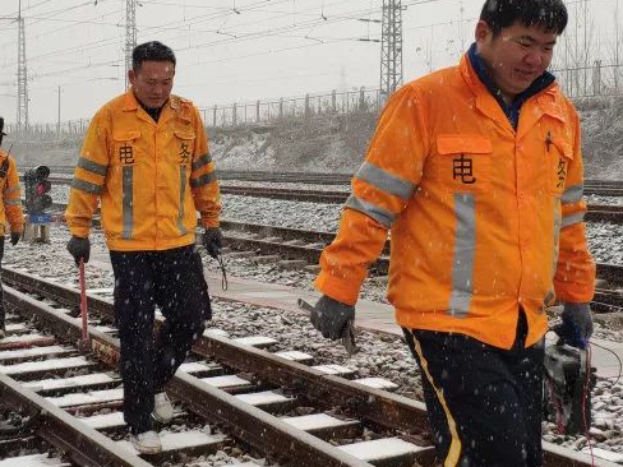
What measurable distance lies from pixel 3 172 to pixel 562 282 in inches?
234

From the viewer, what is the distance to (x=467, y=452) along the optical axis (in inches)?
110

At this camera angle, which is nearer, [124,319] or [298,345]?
[124,319]

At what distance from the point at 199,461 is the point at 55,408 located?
0.91 meters

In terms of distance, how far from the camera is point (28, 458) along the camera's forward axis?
4810 mm

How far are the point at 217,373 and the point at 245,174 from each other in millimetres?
25383

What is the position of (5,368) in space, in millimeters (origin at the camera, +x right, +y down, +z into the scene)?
(-2081, 917, 6724)

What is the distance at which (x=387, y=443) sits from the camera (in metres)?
4.97

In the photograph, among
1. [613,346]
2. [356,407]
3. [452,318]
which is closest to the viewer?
[452,318]

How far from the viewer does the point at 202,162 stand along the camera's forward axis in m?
5.32

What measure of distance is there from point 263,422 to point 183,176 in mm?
1305

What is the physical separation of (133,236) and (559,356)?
2.53 metres

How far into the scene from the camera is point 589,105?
116ft

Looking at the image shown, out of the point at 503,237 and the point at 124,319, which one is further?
the point at 124,319

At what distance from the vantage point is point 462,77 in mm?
2814

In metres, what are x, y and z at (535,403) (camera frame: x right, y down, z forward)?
(0.64, 0.49, 2.94)

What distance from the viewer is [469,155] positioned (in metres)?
2.75

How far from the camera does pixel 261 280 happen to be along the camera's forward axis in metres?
11.5

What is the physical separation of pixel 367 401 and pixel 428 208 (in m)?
2.86

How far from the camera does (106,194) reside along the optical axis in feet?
16.6

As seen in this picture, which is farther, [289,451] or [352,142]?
[352,142]

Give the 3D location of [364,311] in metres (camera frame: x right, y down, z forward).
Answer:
(0.46, 0.69, 8.95)

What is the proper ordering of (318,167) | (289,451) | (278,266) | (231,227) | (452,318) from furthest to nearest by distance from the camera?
1. (318,167)
2. (231,227)
3. (278,266)
4. (289,451)
5. (452,318)
